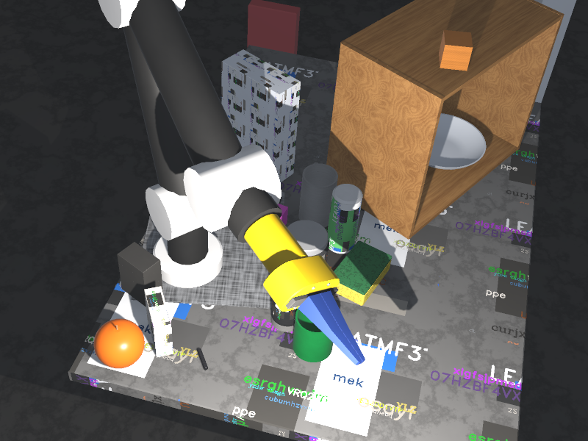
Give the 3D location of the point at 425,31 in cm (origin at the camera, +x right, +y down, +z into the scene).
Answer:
(23.4, -33.6, 143.4)

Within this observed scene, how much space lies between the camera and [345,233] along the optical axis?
144.3cm

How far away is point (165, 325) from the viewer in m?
1.252

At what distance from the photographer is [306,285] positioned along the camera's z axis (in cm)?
100.3

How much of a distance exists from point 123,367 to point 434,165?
0.766 metres

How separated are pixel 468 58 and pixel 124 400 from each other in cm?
136.2

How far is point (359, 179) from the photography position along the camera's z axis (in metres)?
1.536

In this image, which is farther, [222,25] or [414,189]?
[222,25]

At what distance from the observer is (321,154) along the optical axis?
5.520 ft

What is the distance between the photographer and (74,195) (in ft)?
8.969

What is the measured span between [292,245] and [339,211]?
1.224 feet

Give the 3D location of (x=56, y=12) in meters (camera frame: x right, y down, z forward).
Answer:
(-1.036, -0.911, 3.530)

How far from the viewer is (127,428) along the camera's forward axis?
2.128 metres

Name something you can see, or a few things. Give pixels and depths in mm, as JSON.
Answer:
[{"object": "block", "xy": [455, 50], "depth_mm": 1328}, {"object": "box", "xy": [139, 271], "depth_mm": 1311}]

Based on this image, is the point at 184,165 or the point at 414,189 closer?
the point at 184,165

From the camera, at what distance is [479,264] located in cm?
149.0

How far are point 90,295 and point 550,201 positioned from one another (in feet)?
5.268

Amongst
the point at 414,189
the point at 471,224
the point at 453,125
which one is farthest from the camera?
the point at 453,125
